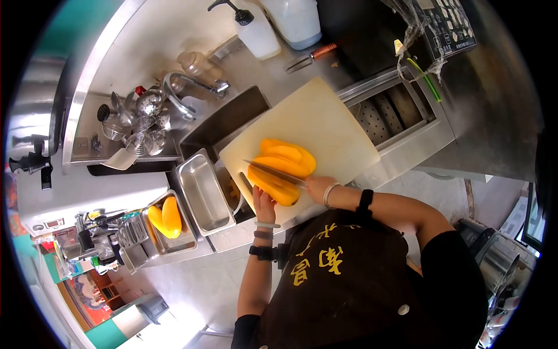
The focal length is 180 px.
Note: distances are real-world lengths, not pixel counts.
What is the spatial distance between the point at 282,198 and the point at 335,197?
0.435ft

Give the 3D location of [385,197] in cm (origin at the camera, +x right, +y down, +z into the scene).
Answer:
(21.4, 4.4, 30.3)

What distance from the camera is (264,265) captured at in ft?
1.285

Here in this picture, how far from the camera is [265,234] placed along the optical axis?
43.4 cm

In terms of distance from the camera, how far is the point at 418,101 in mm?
430

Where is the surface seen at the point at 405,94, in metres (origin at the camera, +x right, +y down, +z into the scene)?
(0.470, -0.294, 0.481)

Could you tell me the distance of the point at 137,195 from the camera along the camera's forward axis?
90.2 cm

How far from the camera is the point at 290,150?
0.458m

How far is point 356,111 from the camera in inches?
25.49

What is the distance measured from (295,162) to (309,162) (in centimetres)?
3.4

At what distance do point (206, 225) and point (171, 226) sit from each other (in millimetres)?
191

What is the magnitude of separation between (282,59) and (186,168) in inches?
20.38

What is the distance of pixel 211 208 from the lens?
61.5 centimetres

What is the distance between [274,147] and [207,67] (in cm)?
46.3

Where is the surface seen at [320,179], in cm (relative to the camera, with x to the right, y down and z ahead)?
(10.2, 1.0, 41.4)

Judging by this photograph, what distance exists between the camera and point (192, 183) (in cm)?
59.5

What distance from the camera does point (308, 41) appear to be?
1.435ft

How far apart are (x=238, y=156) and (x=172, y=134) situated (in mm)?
338
